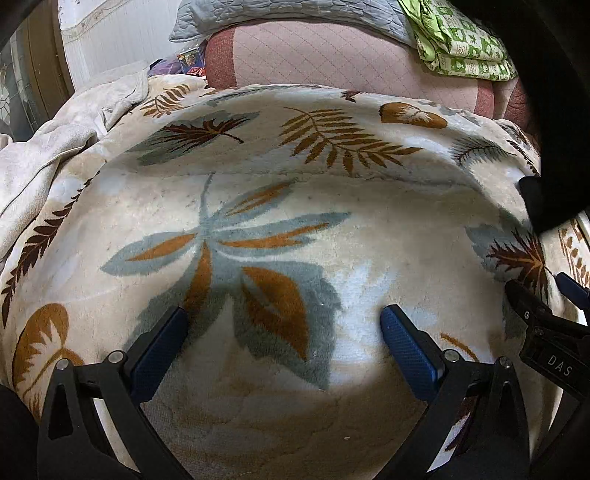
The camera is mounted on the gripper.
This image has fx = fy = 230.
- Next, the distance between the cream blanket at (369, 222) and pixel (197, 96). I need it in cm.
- 46.2 cm
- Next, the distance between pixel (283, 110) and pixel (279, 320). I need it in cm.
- 27.5 cm
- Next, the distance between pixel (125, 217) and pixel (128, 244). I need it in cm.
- 3.0 cm
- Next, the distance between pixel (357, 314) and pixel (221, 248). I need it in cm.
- 8.6 cm
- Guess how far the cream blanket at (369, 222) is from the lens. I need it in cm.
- 14.4 cm
